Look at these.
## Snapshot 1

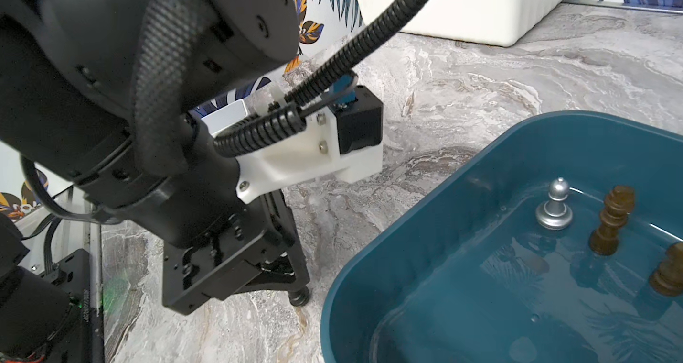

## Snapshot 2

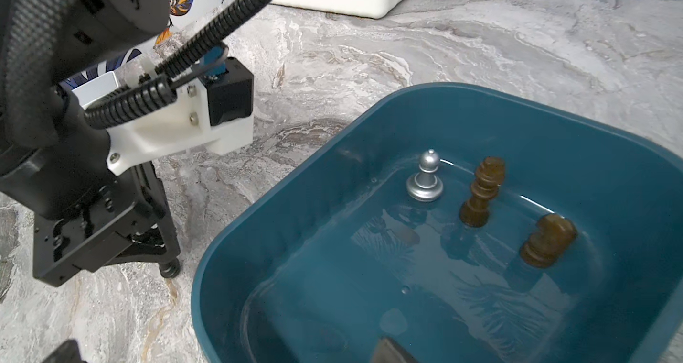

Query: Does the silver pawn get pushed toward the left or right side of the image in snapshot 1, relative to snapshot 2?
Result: Right.
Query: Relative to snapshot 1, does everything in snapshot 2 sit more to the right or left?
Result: Left.
